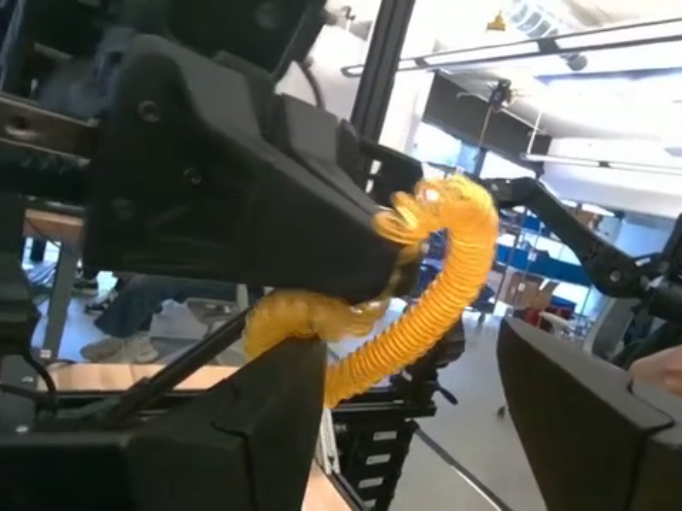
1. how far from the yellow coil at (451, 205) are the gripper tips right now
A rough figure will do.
3cm
